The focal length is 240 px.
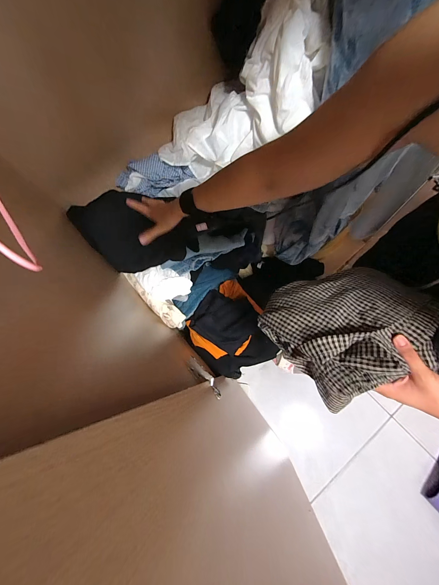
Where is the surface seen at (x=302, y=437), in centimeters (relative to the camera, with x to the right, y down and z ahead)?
(37.3, 65.0, 112.1)

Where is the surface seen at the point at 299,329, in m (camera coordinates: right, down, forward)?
(0.117, 0.054, 0.360)

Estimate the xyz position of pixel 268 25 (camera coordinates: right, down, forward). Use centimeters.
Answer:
(9.8, -53.9, 47.6)

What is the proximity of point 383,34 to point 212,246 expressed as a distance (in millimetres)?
479

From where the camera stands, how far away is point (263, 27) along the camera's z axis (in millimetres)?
484

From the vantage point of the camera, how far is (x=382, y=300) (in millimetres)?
360

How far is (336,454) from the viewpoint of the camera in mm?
1105

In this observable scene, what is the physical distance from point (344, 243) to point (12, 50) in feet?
3.303

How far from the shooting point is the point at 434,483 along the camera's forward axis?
979 millimetres

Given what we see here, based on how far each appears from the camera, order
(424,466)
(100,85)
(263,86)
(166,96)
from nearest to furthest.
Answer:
1. (263,86)
2. (100,85)
3. (166,96)
4. (424,466)

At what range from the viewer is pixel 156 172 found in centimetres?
64.7

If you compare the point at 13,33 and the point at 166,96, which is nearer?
the point at 13,33

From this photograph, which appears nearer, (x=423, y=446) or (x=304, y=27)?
(x=304, y=27)

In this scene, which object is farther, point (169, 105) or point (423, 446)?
point (423, 446)

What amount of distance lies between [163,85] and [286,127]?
0.357m

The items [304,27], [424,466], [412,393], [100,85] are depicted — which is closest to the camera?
[412,393]

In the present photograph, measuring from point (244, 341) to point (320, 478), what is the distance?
769 mm

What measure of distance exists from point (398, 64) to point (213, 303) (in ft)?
2.093

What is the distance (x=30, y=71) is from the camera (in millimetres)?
542

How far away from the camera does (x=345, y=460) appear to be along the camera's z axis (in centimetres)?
109.6

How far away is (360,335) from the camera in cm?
31.3

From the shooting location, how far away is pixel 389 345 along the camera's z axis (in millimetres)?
335

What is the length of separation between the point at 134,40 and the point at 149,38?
0.032 metres
